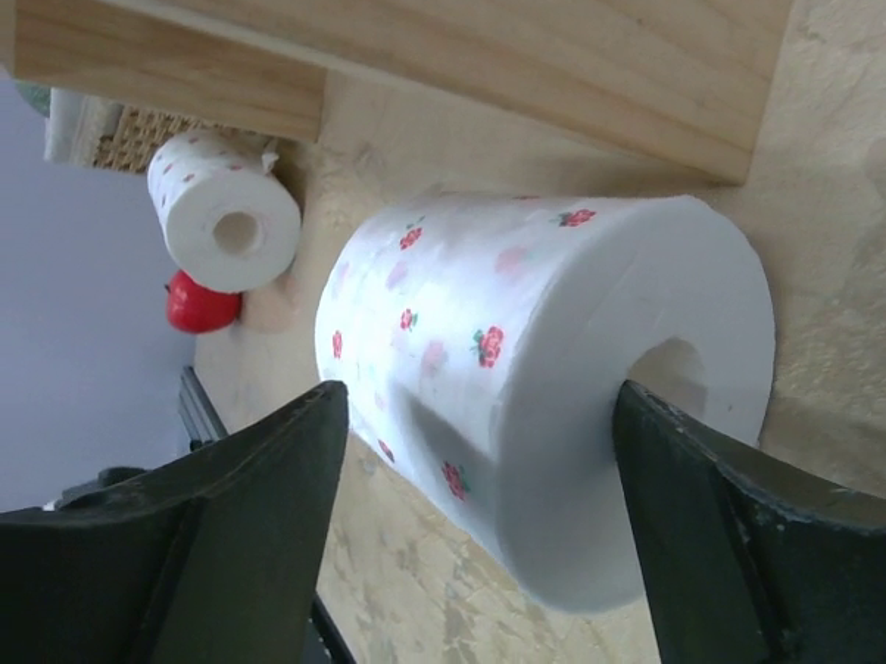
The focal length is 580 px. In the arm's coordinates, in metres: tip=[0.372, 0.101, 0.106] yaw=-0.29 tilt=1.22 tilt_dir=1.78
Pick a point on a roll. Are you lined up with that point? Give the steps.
Roll: at (486, 324)
Spot straight below the gripper: (477, 389)
Gap right in the picture: about 0.020 m
Gap up in the picture: about 0.014 m
Picture right, in the arm's axes = (cos(yaw), sin(yaw)) = (cos(-0.29), sin(-0.29)) = (0.958, -0.286)
Picture up, in the arm's axes = (-sin(yaw), cos(yaw)) = (0.286, 0.958)
Move = gap right * picture right + gap up * picture up = 0.020 * (0.958, -0.286) + 0.014 * (0.286, 0.958) = (0.023, 0.008) m
Target = tip + move = (0.372, 0.101) + (0.023, 0.008) = (0.395, 0.109) m
Distance to move = sqrt(0.023^2 + 0.008^2) = 0.024 m
Lined up (within 0.02 m)? 0.024 >= 0.02, so no
